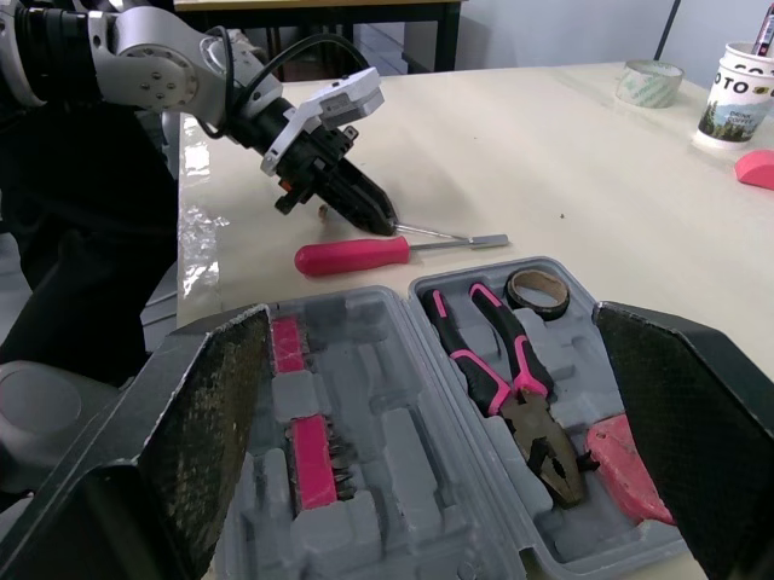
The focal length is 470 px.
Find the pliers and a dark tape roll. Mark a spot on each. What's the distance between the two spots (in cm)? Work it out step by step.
Pliers: at (520, 401), depth ~ 25.4 cm
Dark tape roll: at (538, 280), depth ~ 33.2 cm
Offset across the image ~ 7.5 cm
Depth offset = 33.2 - 25.4 = 7.8 cm
Straight-line distance = sqrt(offset across the image**2 + depth offset**2) = sqrt(7.5**2 + 7.8**2) = 10.8 cm
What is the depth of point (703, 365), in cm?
6.7
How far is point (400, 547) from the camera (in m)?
0.21
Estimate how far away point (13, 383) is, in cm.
33.3
